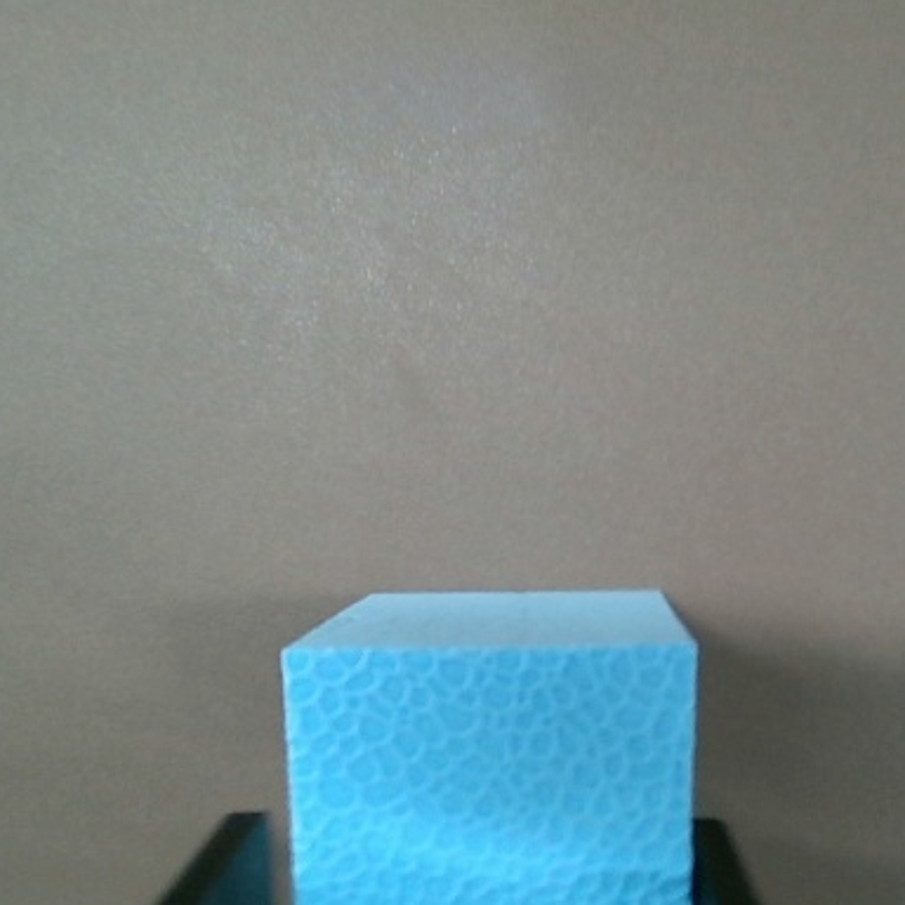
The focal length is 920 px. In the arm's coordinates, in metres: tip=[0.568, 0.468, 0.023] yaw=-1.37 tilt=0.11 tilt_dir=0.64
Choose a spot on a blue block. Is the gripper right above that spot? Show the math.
Blue block: at (493, 814)
Going straight down, the gripper lands at: (483, 854)
Offset right in the image ≈ 0.005 m
Offset up in the image ≈ 0.018 m
Image right, in the arm's axes = (cos(yaw), sin(yaw)) = (cos(-1.37), sin(-1.37)) = (0.199, -0.980)
Image up, in the arm's axes = (-sin(yaw), cos(yaw)) = (0.980, 0.199)
Move = offset right × image right + offset up × image up = 0.005 × (0.199, -0.980) + 0.018 × (0.980, 0.199) = (0.019, -0.001) m
New position = tip + move = (0.568, 0.468) + (0.019, -0.001) = (0.587, 0.467) m
Distance to move = √(0.019² + (-0.001)²) = 0.019 m
Lined up (within 0.02 m)? 0.019 < 0.02, so yes
